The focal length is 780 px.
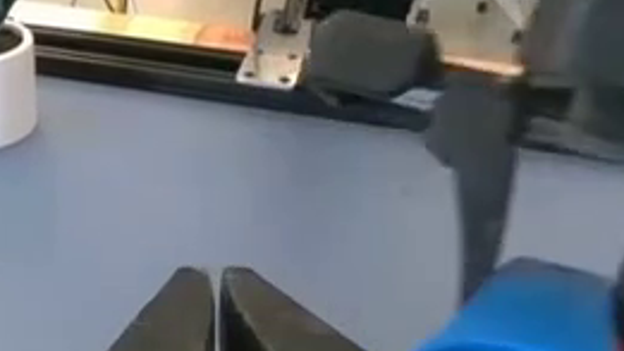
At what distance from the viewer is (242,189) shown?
1.840 feet

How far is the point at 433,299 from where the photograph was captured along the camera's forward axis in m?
0.485

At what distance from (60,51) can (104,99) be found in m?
0.082

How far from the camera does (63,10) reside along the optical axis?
0.798 m

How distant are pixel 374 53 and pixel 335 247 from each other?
26.3 centimetres

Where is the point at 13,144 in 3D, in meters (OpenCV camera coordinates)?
(-0.231, -0.024, 0.569)

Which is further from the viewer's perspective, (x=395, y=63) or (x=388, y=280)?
(x=388, y=280)

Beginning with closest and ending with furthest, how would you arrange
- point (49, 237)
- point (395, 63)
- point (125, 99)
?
point (395, 63) → point (49, 237) → point (125, 99)

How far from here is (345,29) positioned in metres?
0.272

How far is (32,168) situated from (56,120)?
78mm

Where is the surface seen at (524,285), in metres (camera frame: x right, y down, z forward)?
(0.062, 0.033, 0.251)

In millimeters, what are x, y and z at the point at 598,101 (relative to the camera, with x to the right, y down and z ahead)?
(69, -19, 211)

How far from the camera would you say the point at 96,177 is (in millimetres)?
546

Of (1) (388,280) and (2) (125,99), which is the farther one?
(2) (125,99)

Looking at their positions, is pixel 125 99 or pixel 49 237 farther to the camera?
pixel 125 99

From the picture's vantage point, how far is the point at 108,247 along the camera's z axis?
1.572 ft

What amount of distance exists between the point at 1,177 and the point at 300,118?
259 millimetres

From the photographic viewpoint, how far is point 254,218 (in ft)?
1.748

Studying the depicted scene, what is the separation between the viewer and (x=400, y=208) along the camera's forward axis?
1.861ft

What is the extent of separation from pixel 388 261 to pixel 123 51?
351 mm

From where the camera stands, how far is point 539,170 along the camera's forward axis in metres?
0.645

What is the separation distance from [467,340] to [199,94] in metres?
0.501

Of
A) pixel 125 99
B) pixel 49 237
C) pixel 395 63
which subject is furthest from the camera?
pixel 125 99
